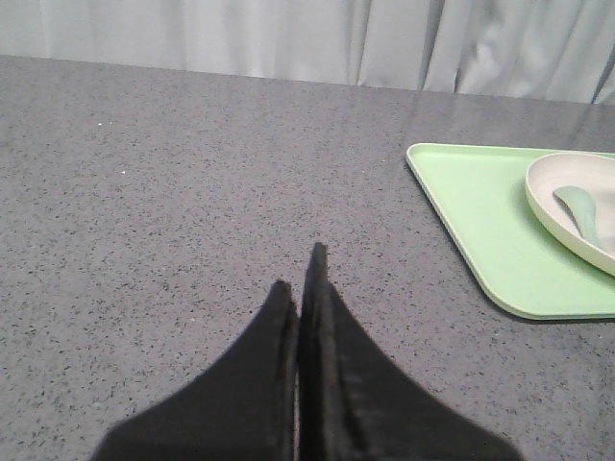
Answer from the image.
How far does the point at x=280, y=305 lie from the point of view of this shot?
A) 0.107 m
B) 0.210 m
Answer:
A
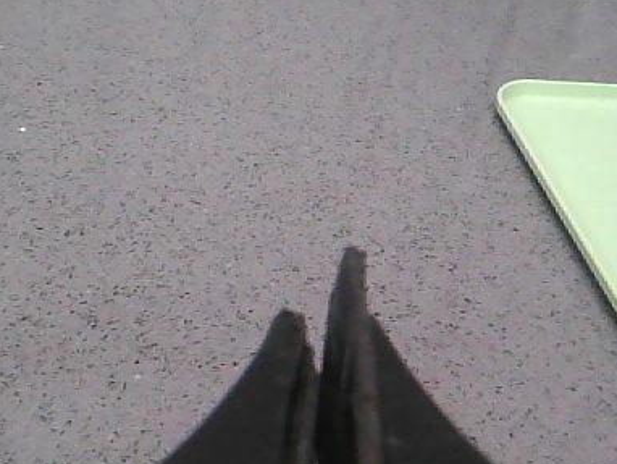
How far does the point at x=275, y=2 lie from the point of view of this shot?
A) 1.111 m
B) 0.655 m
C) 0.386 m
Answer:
B
